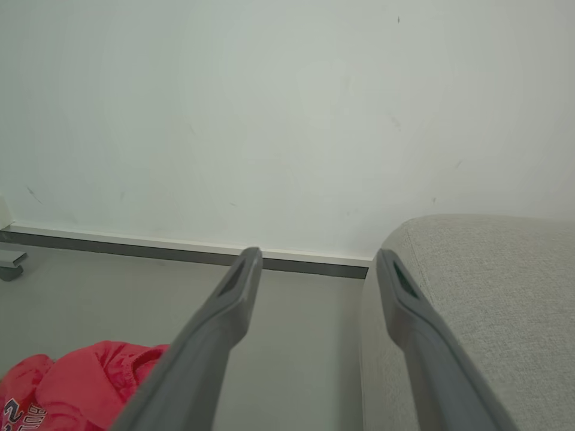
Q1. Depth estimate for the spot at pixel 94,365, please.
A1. 37.8 centimetres.

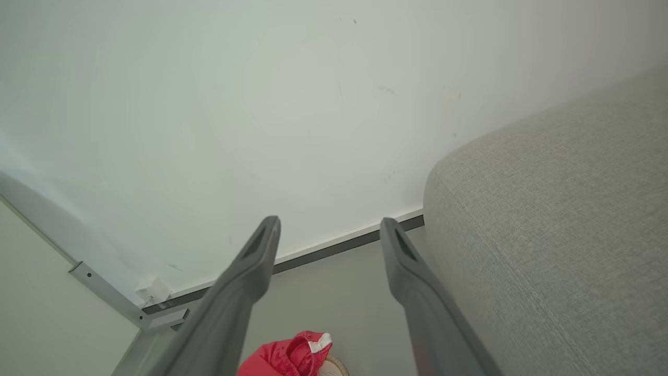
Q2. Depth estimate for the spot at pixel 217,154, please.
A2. 70.3 centimetres.

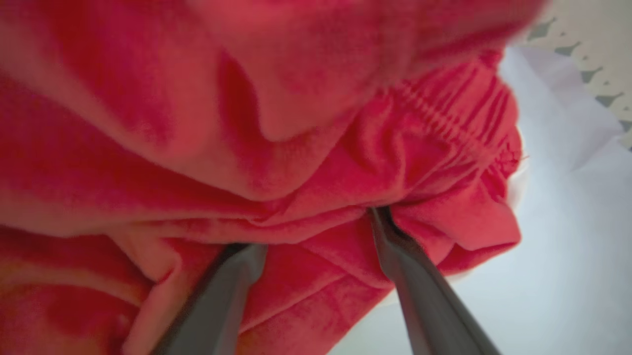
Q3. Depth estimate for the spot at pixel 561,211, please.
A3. 11.3 centimetres.

